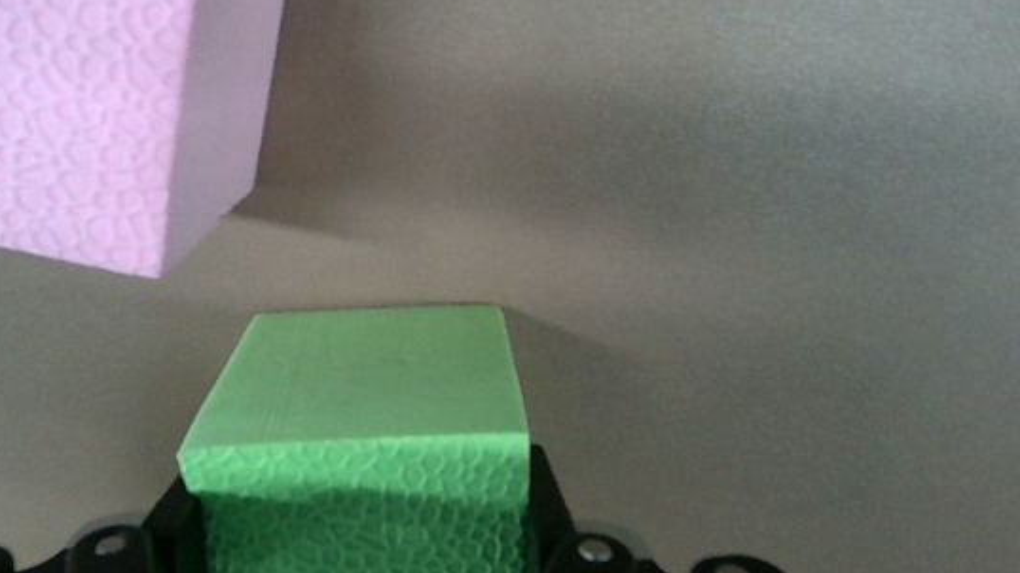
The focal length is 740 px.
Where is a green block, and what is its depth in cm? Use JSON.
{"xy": [351, 458], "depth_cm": 12.1}
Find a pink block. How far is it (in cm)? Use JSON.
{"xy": [44, 14], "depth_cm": 10.3}
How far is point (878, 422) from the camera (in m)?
0.186
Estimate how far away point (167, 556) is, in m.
0.119
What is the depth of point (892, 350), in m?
0.181
